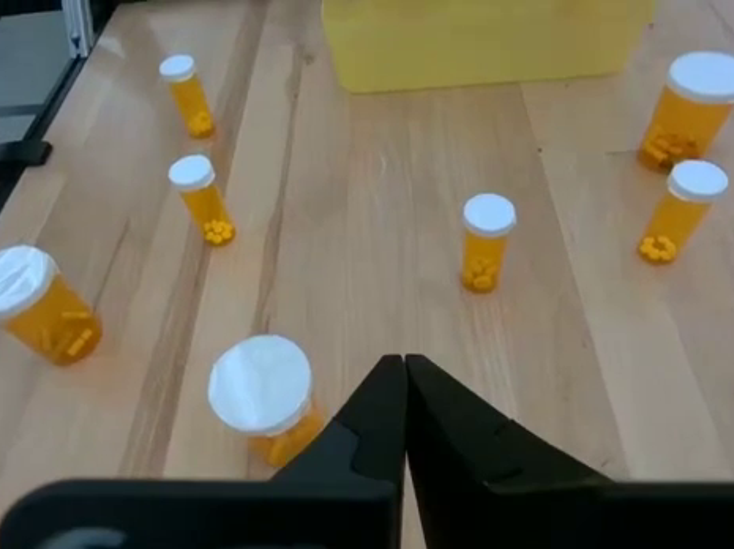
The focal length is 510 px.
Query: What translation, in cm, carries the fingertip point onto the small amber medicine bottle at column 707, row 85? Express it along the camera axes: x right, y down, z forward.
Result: [19.9, -13.5, 18.8]
